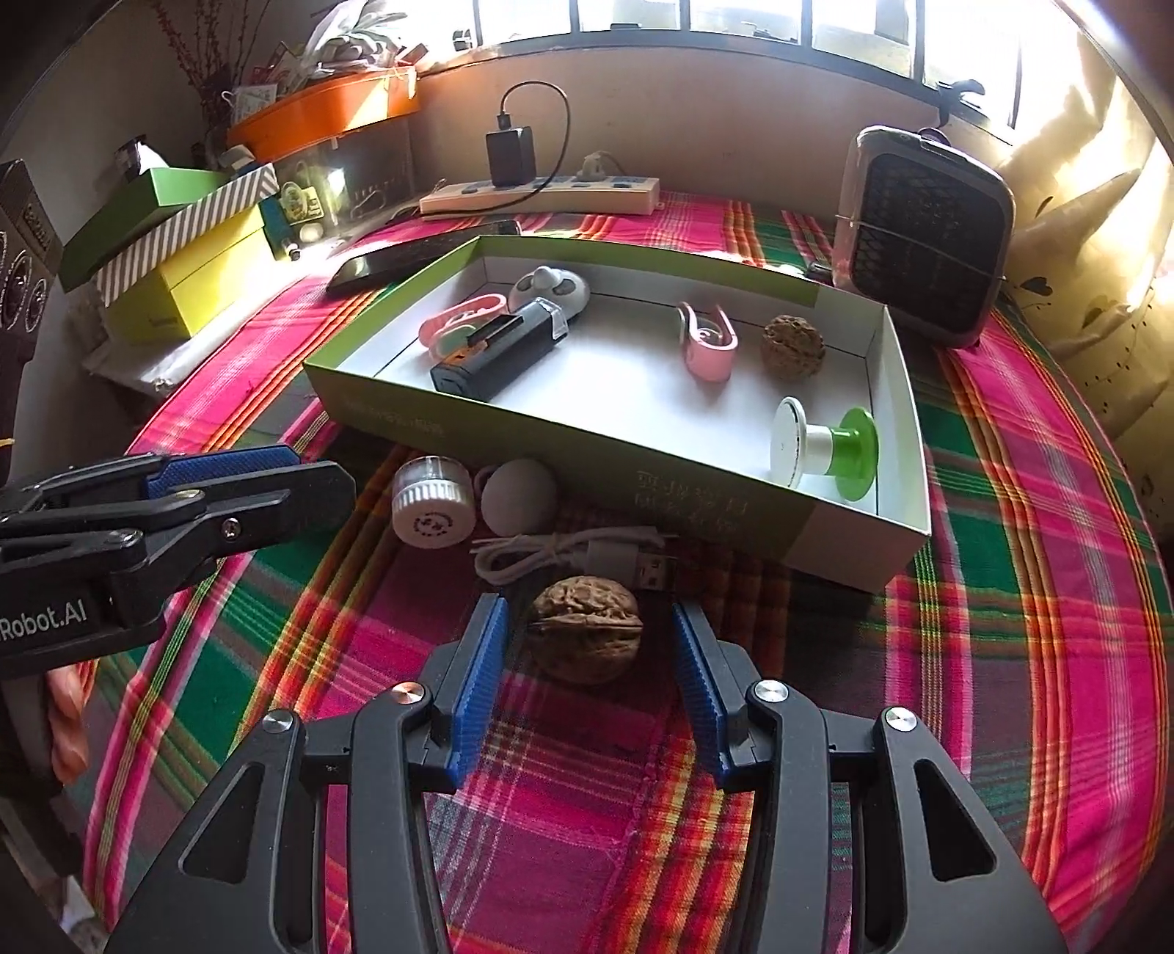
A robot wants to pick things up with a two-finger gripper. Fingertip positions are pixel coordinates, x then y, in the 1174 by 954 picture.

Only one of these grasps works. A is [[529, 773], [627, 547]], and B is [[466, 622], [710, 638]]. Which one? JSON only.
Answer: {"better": "B", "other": "blocked"}

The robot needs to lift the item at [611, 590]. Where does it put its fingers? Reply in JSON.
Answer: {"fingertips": [[492, 651], [676, 626]]}

